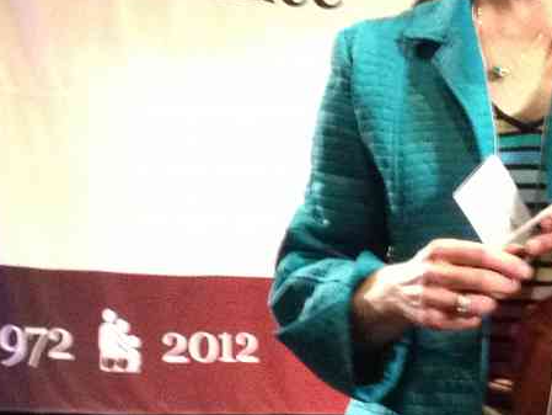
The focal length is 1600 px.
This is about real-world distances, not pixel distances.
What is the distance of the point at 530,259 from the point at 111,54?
2844mm

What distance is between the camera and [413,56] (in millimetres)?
1521

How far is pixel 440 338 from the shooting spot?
1.41m

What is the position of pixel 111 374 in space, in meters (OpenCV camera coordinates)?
(-0.41, 0.42, 4.05)

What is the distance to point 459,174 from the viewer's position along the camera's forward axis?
4.73ft

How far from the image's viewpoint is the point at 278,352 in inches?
164

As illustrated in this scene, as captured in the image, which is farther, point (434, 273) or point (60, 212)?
point (60, 212)

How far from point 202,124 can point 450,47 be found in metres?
2.68

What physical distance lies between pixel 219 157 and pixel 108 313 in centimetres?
49

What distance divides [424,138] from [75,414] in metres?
2.80

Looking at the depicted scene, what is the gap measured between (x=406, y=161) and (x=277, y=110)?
276 cm

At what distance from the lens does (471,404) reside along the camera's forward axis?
1.38 meters

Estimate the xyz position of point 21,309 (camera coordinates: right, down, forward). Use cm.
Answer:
(-63, 25, 397)

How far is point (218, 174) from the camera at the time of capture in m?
4.16

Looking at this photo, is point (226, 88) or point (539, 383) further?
point (226, 88)

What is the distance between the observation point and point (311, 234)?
1551 mm

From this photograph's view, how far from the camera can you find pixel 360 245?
5.07 ft

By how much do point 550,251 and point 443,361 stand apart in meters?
0.18

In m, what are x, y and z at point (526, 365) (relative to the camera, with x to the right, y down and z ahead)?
(0.20, 0.13, 1.29)

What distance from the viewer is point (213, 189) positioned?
4155 millimetres
